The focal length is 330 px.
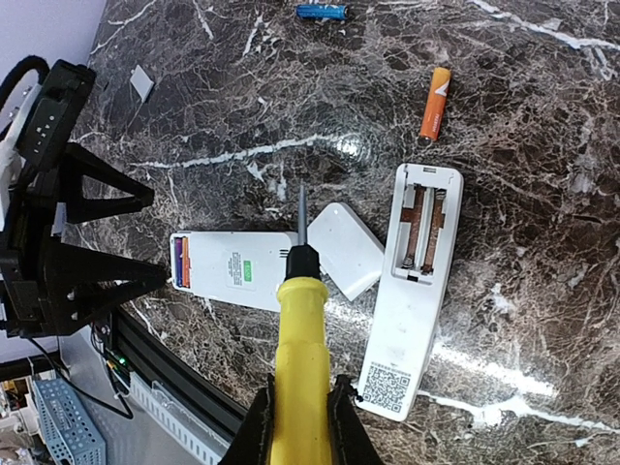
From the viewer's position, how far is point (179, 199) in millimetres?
299

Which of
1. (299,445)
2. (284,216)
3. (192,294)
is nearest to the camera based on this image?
(299,445)

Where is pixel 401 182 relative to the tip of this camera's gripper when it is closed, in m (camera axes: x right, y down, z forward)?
(0.053, -0.079, 0.075)

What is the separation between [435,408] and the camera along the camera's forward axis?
0.589 feet

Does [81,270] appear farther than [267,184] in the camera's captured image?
No

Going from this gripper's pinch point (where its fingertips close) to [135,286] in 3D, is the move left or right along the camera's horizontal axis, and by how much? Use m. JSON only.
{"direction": "left", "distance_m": 0.106}

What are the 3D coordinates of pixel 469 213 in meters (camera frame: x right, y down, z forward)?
(0.093, -0.011, 0.168)

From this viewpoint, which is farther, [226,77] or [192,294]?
[192,294]

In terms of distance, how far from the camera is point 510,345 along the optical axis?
0.511 feet

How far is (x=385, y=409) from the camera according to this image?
0.176 m

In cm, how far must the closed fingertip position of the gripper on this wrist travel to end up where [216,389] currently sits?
23.1

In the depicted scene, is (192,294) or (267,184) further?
(192,294)

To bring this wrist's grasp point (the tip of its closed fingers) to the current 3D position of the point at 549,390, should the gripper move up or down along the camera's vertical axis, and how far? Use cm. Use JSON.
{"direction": "down", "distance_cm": 4.0}

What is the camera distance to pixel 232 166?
0.855 feet

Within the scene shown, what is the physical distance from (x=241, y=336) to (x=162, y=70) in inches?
11.45

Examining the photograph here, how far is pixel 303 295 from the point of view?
112 millimetres

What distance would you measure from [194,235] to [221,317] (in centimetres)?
7.3

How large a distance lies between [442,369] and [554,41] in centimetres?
20.8

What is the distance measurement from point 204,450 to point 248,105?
353 mm

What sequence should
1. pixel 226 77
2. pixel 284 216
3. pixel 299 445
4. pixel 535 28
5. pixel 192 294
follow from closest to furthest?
pixel 299 445, pixel 535 28, pixel 284 216, pixel 226 77, pixel 192 294

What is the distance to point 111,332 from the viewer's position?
386 millimetres

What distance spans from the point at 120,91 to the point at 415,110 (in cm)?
38.0

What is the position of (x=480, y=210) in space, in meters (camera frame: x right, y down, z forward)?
(0.099, -0.012, 0.165)

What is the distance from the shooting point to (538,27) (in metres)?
0.134

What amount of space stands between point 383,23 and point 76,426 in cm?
77.5

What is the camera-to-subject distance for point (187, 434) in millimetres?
317

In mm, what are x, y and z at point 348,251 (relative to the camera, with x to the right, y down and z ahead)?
(28, 11, 198)
